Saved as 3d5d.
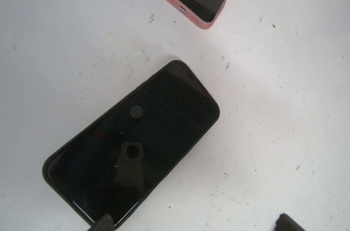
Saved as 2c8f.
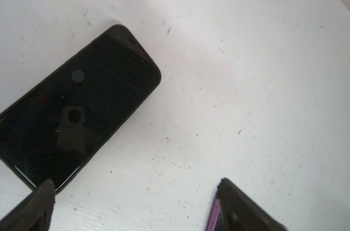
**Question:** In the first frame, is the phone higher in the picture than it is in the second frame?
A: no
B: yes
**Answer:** A

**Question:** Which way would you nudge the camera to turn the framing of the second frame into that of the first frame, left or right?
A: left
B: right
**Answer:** A

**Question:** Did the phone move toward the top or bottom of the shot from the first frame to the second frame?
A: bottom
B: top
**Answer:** B

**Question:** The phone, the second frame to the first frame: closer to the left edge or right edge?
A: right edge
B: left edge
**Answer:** A

